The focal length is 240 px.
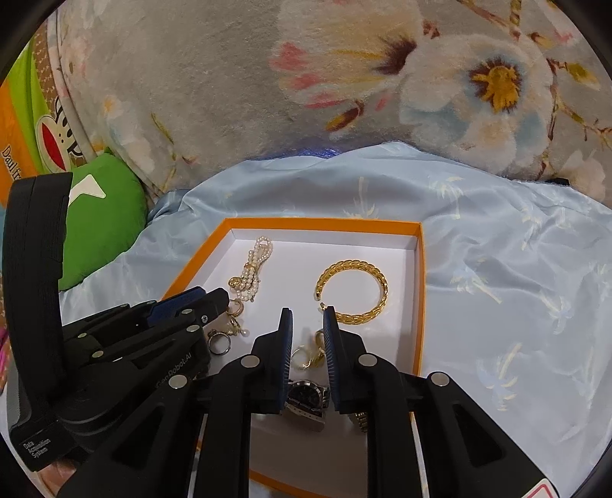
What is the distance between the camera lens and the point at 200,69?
0.213 meters

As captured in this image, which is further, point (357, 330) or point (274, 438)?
point (357, 330)

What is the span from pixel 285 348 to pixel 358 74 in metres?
0.264

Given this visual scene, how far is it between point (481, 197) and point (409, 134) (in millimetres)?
122

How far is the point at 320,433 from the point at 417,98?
0.316m

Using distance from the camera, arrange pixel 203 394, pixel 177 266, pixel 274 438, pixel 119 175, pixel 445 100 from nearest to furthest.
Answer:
pixel 203 394, pixel 274 438, pixel 445 100, pixel 177 266, pixel 119 175

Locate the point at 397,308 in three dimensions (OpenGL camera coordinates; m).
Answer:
(0.066, -0.037, -0.162)

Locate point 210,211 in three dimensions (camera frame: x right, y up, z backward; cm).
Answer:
(-13.6, 6.5, -30.8)

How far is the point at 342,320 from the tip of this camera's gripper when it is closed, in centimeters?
4.6

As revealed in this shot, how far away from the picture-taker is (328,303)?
0.180 meters

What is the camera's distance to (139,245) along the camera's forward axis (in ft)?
0.994

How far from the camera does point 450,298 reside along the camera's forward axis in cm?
16.5

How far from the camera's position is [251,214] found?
0.283m

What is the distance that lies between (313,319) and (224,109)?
0.947 feet

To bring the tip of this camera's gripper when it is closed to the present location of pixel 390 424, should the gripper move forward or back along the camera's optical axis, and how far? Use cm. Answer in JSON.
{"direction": "back", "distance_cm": 8.0}

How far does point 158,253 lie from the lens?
0.285 meters

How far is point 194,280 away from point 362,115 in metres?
0.260

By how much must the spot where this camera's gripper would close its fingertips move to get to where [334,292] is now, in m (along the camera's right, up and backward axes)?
(0.021, 0.009, -0.056)

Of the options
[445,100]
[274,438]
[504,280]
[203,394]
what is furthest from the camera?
[445,100]

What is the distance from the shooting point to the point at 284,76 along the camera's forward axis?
0.705ft

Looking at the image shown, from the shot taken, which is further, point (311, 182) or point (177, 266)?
point (177, 266)

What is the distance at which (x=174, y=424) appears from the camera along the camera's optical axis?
0.150 feet

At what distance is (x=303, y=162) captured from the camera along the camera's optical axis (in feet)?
0.824

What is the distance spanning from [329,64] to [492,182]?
21.0cm

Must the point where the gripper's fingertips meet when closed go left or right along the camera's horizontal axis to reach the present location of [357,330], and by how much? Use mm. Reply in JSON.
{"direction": "right", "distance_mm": 34}

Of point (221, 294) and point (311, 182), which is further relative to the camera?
point (311, 182)

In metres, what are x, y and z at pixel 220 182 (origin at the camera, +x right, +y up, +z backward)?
(-0.122, 0.106, -0.306)
